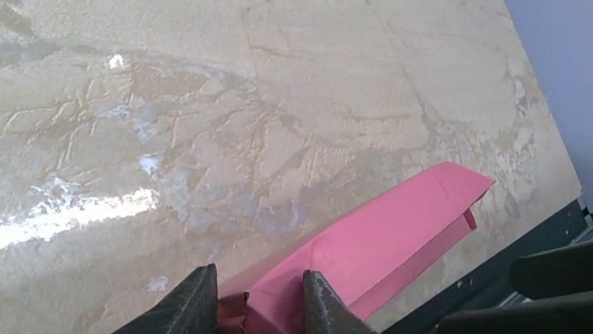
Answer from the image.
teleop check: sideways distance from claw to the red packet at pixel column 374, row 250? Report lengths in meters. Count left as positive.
-0.038

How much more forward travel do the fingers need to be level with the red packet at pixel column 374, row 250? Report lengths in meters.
0.017

